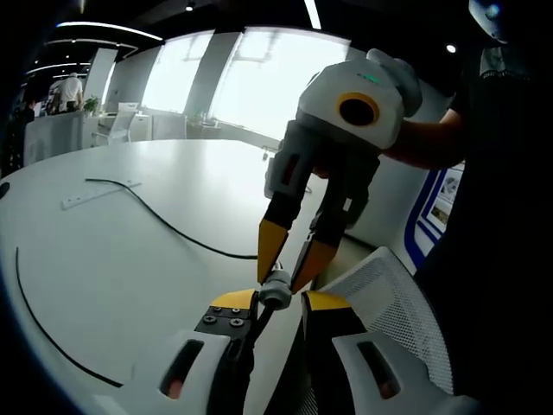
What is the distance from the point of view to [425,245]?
1408 millimetres

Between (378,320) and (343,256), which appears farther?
(343,256)

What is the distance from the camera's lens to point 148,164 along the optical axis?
605 millimetres

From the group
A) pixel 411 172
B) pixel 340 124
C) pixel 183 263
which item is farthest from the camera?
pixel 411 172

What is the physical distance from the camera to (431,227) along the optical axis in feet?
4.554

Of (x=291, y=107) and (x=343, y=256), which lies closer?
(x=343, y=256)

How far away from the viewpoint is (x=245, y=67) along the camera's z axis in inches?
88.31

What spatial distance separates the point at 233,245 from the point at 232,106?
2.827 meters

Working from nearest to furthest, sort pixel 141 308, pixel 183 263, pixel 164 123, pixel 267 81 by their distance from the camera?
pixel 141 308 < pixel 183 263 < pixel 164 123 < pixel 267 81

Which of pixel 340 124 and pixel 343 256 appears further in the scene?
pixel 343 256

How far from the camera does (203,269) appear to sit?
11.77 inches

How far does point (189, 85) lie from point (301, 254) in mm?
3882

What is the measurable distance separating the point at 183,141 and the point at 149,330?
1364 millimetres

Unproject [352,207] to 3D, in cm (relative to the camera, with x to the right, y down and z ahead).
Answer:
(5.8, -0.2, 13.9)

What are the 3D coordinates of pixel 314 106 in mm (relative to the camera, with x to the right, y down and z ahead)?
(24, -70, 109)

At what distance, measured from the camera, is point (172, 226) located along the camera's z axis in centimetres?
36.5

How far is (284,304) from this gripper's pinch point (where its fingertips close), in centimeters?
0.8

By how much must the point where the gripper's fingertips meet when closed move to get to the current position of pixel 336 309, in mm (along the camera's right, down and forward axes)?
(26, -7, -33)

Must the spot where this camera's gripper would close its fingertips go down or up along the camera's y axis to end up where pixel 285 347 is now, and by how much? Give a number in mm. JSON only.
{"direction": "down", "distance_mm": 143}

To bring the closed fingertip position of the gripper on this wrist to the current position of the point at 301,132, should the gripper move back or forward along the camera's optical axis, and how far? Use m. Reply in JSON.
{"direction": "forward", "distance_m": 0.022}

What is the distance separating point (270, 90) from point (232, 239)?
8.548 ft

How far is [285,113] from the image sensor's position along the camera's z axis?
2.323 meters

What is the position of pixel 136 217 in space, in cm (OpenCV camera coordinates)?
(-33.6, 1.7, 33.1)

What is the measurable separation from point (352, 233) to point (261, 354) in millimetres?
2437

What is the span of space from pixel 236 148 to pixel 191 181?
105.4 centimetres

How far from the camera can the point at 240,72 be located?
90.46 inches

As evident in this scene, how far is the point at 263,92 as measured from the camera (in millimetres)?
2314
